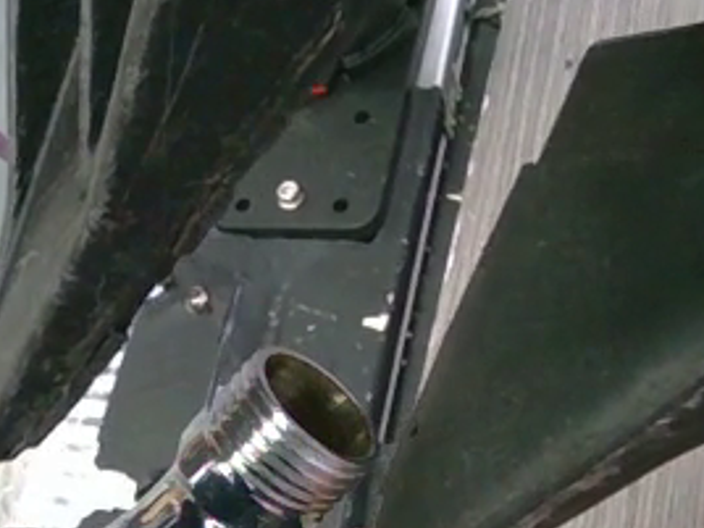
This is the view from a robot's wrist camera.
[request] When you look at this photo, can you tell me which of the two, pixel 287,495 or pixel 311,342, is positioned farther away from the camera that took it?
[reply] pixel 311,342
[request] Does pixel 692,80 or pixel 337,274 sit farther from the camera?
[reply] pixel 337,274
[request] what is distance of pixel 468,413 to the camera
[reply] 14.5 cm
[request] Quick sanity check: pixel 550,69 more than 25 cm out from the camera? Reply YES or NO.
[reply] YES
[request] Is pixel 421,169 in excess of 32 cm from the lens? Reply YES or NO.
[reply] YES
